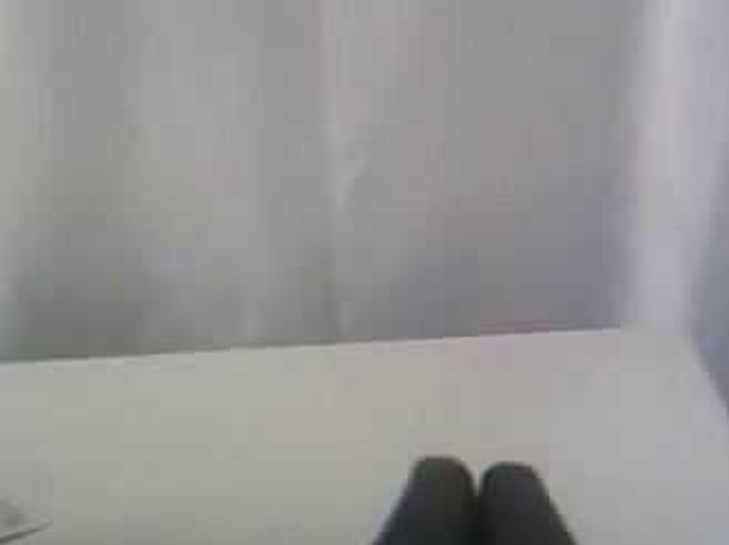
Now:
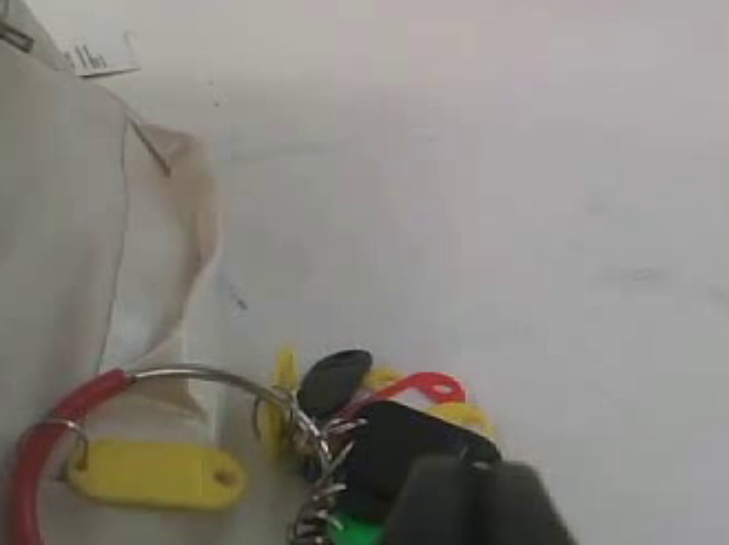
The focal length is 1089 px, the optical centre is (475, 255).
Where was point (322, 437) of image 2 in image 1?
out of view
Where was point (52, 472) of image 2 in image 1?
out of view
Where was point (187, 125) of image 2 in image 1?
out of view
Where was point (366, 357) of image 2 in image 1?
out of view
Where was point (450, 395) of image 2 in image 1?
out of view
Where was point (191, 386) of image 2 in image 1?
out of view
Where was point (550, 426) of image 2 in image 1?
out of view
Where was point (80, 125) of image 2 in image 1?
out of view
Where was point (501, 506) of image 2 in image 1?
on the gripper
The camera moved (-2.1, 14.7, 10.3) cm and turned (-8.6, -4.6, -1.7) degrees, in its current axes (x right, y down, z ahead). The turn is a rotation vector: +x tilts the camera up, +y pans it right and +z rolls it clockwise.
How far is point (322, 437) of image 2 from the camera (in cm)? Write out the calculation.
In image 1: out of view, so can't triangulate
Depth by eye ≈ 33.5 cm
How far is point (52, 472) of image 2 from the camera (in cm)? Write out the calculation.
In image 1: out of view, so can't triangulate
Depth by eye ≈ 30.9 cm
